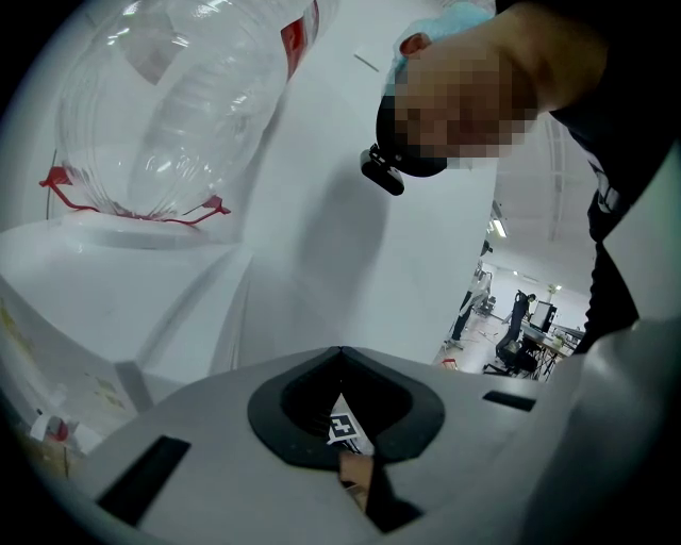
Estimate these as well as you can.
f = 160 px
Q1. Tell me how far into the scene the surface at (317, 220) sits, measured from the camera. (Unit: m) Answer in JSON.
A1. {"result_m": 0.331}

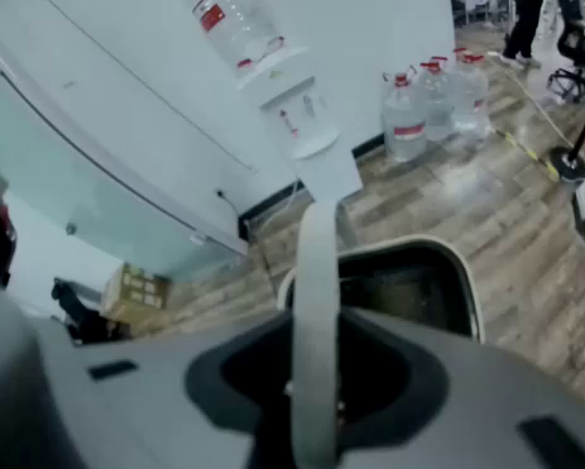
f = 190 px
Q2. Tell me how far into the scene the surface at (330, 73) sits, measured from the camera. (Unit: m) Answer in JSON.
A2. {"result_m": 0.768}

